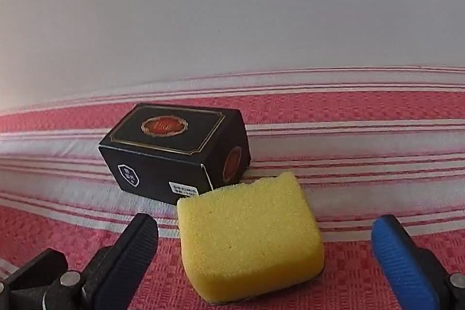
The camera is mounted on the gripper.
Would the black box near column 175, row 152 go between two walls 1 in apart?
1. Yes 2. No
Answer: 2
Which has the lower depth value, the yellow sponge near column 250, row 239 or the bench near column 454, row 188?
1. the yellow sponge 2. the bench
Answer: 1
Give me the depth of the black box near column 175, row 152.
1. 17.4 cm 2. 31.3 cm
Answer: 1
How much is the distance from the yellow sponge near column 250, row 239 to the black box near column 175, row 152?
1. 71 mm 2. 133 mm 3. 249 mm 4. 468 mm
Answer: 1
